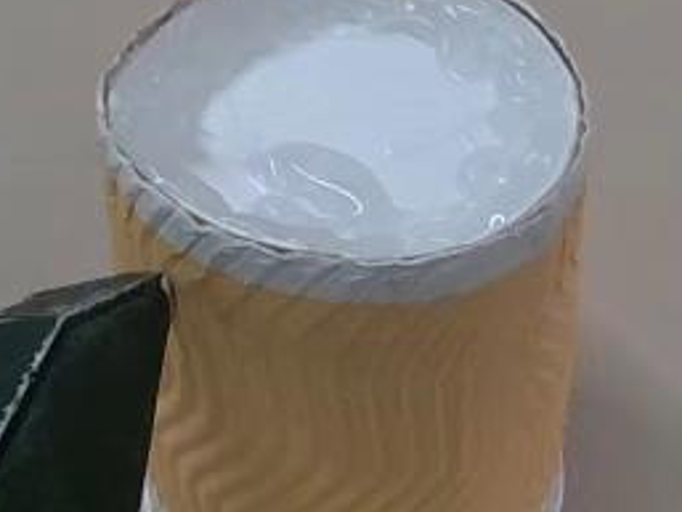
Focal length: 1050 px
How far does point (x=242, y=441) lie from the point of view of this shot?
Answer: 12.4 centimeters.
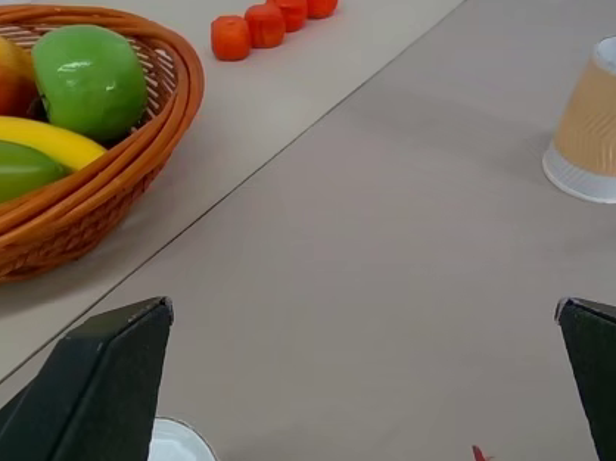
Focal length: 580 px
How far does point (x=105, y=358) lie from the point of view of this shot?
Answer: 7.2 centimeters.
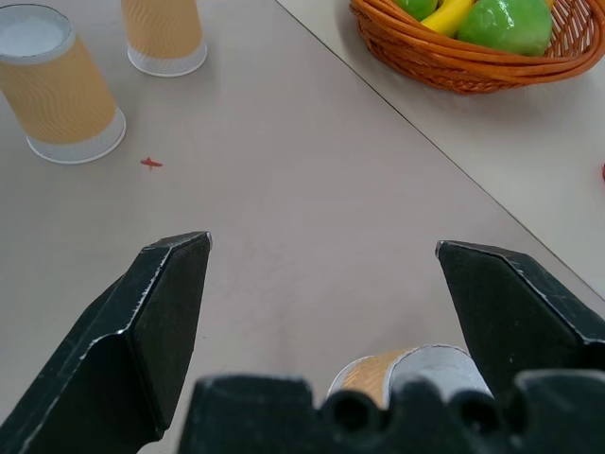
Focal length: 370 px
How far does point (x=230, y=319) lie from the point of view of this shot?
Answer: 24.2 centimeters.
